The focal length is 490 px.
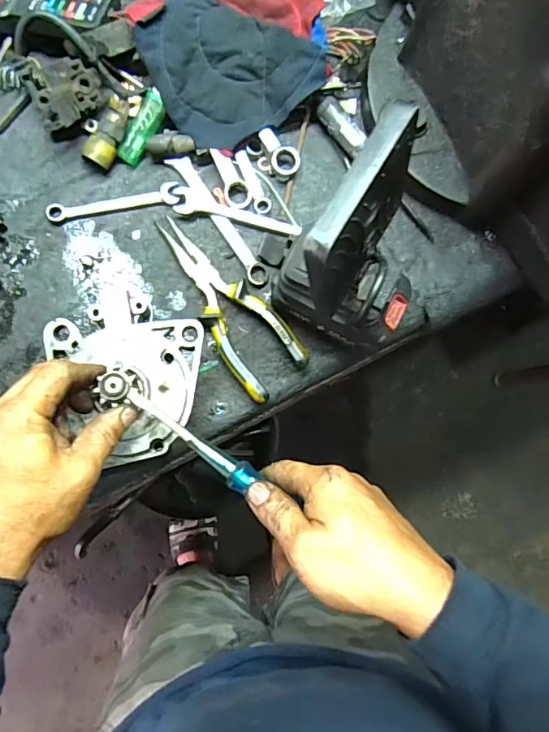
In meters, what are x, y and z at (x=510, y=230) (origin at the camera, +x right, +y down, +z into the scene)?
(0.231, -0.133, 0.480)

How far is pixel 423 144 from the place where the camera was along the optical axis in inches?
18.42

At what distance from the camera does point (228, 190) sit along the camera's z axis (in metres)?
0.478

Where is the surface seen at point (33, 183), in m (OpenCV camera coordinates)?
(-0.233, -0.178, 0.475)

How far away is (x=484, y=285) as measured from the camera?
49.4 cm

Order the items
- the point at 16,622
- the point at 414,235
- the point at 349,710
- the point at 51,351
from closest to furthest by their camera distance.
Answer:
the point at 349,710 < the point at 51,351 < the point at 414,235 < the point at 16,622

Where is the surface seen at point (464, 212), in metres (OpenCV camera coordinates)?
(0.188, -0.152, 0.484)

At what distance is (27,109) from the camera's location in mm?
475

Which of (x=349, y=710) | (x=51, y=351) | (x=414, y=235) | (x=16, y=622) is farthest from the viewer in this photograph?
(x=16, y=622)

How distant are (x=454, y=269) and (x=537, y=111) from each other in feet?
0.551

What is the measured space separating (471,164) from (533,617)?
378 millimetres

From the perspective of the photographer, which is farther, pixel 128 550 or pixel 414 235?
pixel 128 550

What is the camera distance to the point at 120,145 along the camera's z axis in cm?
47.0

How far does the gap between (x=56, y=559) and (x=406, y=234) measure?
3.783 feet

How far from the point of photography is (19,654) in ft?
3.902

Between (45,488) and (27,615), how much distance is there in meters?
1.135

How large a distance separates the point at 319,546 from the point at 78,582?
1.136m

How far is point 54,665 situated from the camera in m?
1.201

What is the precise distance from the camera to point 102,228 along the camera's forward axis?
47.7 cm

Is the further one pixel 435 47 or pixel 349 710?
pixel 435 47

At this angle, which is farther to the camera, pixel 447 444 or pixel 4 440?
pixel 447 444

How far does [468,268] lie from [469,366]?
84.5 cm

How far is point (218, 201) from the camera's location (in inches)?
18.95
